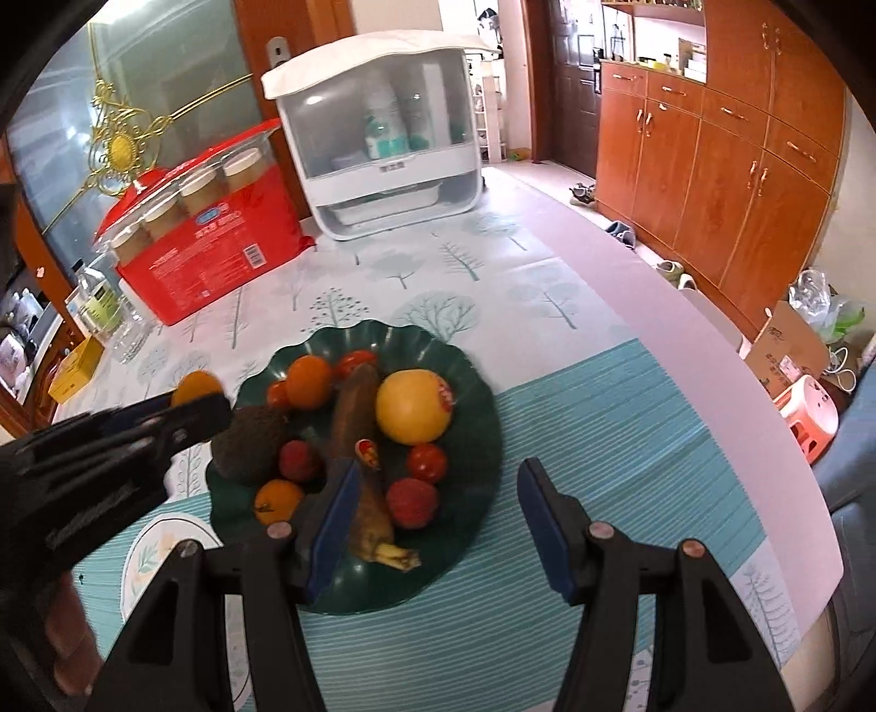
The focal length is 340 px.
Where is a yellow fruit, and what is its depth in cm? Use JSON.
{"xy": [415, 401], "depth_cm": 21.5}
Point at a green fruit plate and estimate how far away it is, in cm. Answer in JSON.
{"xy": [363, 587], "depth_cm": 17.2}
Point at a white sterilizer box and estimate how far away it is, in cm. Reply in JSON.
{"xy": [375, 109], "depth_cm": 32.7}
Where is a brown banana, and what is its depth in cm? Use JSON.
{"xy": [372, 535], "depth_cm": 16.7}
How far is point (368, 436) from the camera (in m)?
0.221
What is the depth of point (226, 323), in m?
0.388
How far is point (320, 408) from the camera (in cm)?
27.0
